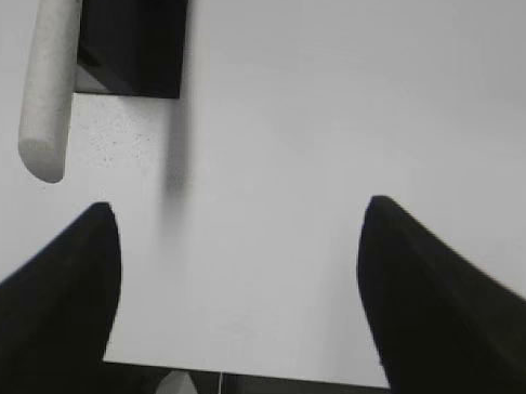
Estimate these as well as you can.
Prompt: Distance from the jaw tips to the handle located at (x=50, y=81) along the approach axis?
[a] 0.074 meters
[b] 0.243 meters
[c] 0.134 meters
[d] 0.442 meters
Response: c

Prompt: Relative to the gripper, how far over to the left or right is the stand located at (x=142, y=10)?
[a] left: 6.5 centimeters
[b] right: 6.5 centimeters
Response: a

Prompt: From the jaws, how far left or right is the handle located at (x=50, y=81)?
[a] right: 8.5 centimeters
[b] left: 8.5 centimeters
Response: b

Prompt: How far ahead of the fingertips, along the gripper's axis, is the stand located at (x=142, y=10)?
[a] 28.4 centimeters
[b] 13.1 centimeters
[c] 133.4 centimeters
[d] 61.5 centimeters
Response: a

